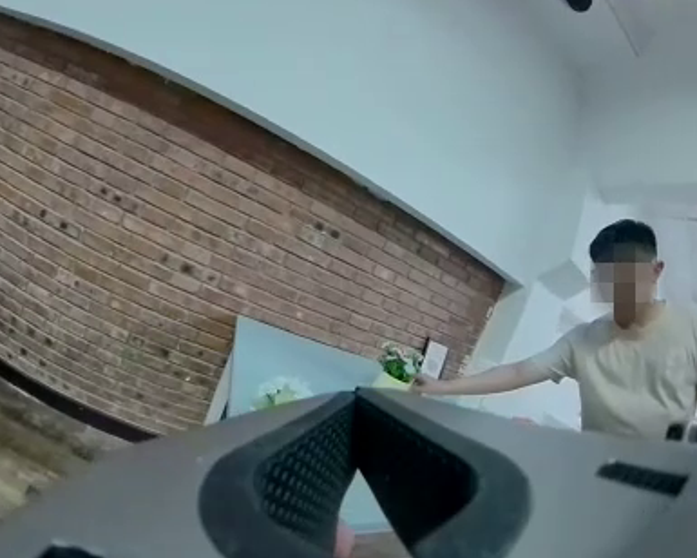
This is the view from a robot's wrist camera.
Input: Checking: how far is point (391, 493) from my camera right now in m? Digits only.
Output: 0.087
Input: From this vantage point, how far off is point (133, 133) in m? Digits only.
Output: 0.745
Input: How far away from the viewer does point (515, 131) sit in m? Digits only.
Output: 1.172
